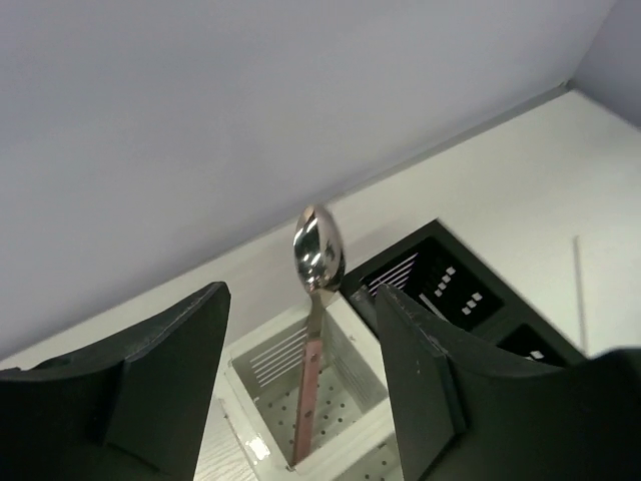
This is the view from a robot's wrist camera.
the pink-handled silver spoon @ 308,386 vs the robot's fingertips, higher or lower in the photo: lower
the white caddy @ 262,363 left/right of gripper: left
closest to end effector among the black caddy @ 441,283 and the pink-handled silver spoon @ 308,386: the pink-handled silver spoon
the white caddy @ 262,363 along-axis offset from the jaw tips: 3.2 cm
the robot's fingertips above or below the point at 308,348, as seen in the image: above
